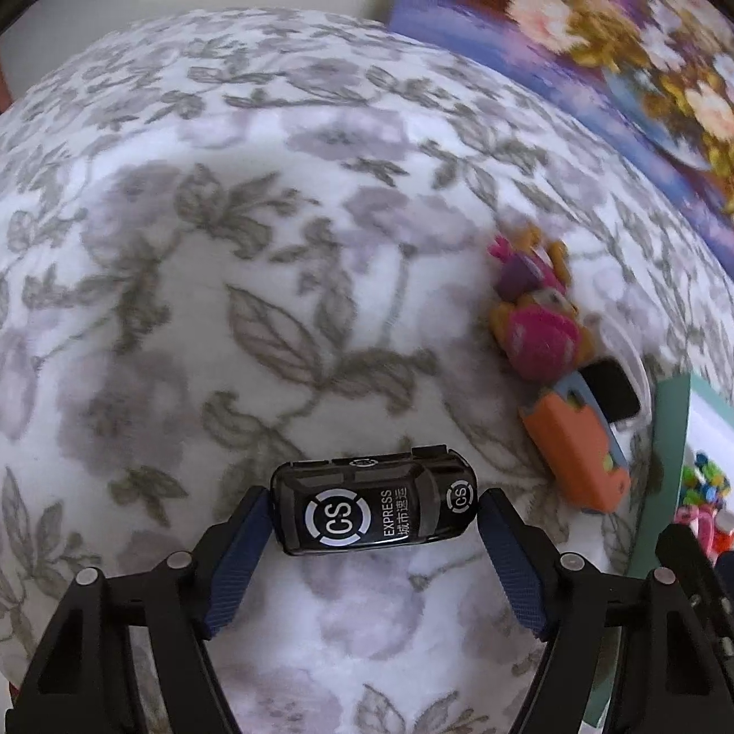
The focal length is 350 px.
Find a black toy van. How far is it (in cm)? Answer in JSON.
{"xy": [375, 503], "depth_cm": 9.9}
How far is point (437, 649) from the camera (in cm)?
12.4
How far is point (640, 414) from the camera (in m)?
0.134
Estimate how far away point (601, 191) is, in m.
0.189
